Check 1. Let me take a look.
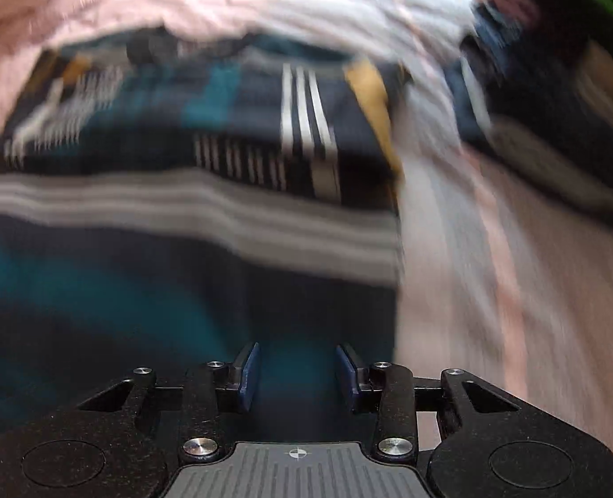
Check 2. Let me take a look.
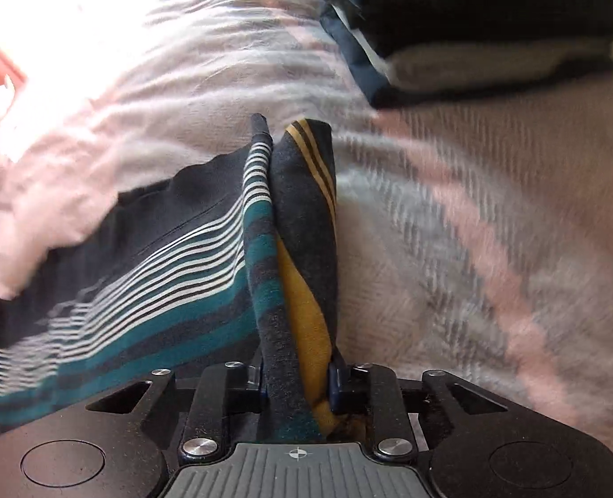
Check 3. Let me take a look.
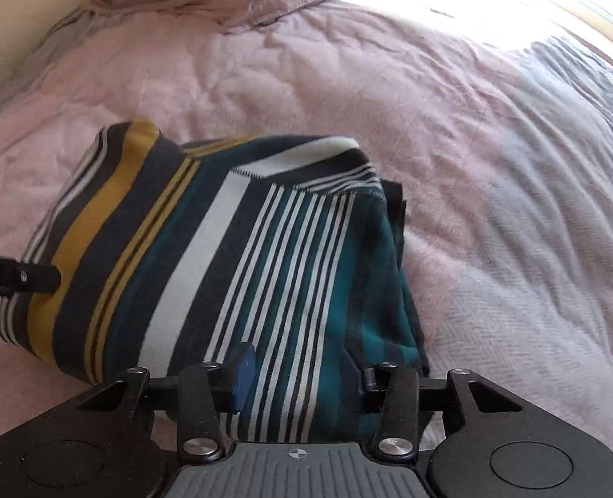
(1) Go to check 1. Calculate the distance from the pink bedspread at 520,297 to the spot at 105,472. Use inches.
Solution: 9.7
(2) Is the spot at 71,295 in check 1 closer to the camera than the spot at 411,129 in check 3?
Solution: yes
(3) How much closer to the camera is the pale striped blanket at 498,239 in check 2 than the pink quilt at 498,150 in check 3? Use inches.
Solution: 6.7
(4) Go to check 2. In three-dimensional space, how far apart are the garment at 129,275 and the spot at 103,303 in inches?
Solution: 1.4
